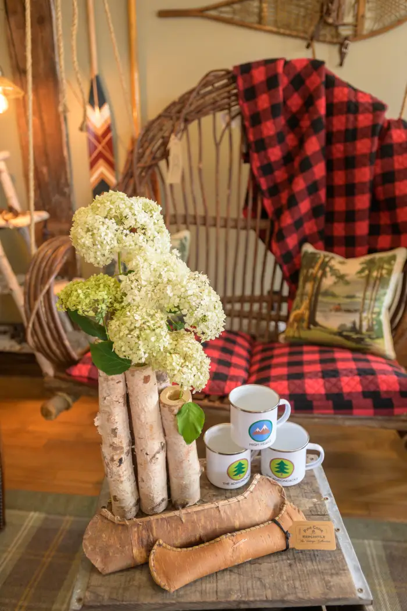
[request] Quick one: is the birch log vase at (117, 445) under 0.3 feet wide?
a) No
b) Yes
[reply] b
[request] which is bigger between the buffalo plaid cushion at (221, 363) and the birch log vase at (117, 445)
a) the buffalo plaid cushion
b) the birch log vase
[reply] a
